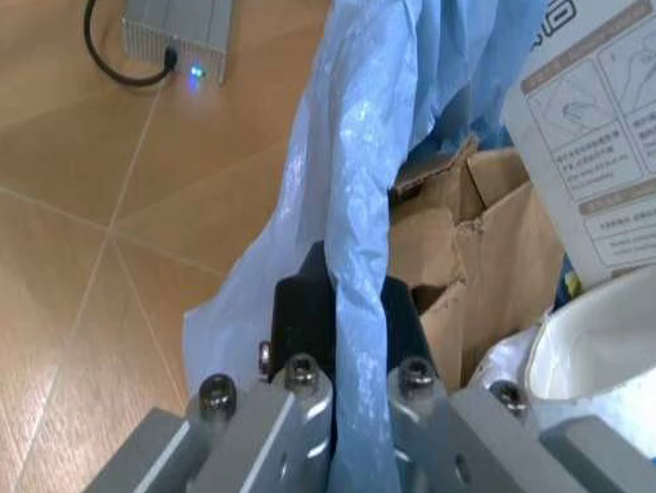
Prompt: Which is more close to camera, the white printed box at 627,111 or the spot at 88,89?
A) the spot at 88,89
B) the white printed box at 627,111
Response: B

Prompt: The spot at 390,45 to the white printed box at 627,111, how far?
A) 2.8 in
B) 5.7 in
C) 23.4 in
D) 11.5 in
Response: A

Prompt: Using depth, how far is the spot at 537,345 from the spot at 245,58?
A) 16.3 in
B) 47.3 in
C) 33.2 in
D) 23.3 in
Response: D

Prompt: Which one's further back, the spot at 126,12 or the spot at 390,45?
A) the spot at 126,12
B) the spot at 390,45
Response: A

Prompt: Pick the nearer of the spot at 211,81 and the spot at 537,345.
A) the spot at 211,81
B) the spot at 537,345
Response: B

